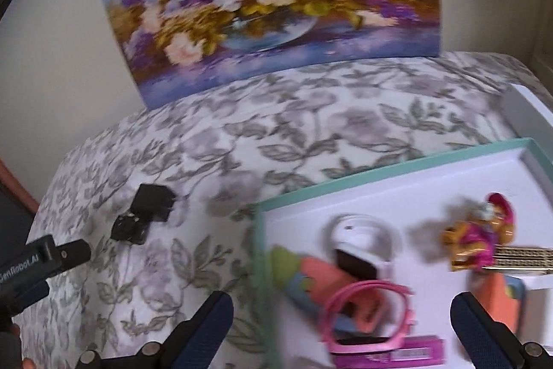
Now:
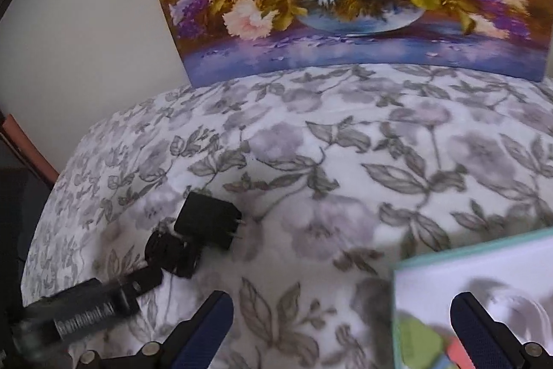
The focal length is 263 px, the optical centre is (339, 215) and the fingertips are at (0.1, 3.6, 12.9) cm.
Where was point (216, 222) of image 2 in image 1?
[158, 202]
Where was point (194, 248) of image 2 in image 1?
[143, 222]
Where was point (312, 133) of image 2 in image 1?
[226, 130]
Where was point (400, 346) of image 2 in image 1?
[266, 267]
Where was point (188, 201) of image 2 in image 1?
[139, 190]
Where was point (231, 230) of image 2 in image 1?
[169, 206]
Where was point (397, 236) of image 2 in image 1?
[277, 191]
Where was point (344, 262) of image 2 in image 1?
[239, 215]
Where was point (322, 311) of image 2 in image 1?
[222, 253]
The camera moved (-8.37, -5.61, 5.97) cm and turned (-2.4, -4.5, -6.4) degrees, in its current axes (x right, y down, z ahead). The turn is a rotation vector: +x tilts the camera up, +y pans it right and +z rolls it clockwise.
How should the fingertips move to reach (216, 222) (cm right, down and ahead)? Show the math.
Same point in image 1: (158, 202)
Lens distortion: too large to triangulate
Estimated depth ≈ 20.2 cm
Right of the camera ≈ -10.3 cm
Down from the camera ≈ 0.6 cm
Offset = (right, down, depth) − fingertips = (-10.3, 0.6, 20.2) − (0.1, 3.6, 12.9) = (-10.4, -3.0, 7.3) cm
Between the fingers? no
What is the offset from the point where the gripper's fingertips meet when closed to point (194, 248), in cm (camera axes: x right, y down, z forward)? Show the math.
Same point in image 1: (143, 222)
Lens distortion: too large to triangulate
Estimated depth ≈ 19.9 cm
Right of the camera ≈ -12.4 cm
Down from the camera ≈ 2.8 cm
Offset = (right, down, depth) − fingertips = (-12.4, 2.8, 19.9) − (0.1, 3.6, 12.9) = (-12.5, -0.8, 7.0) cm
Between the fingers? no
